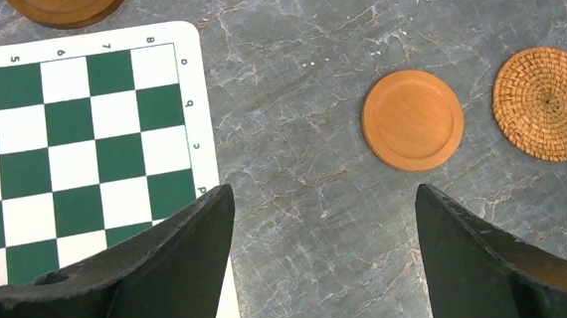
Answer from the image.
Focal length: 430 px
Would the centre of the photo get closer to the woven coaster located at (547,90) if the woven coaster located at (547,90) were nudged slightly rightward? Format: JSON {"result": "no"}
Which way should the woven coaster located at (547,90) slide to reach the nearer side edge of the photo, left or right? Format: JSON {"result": "right"}
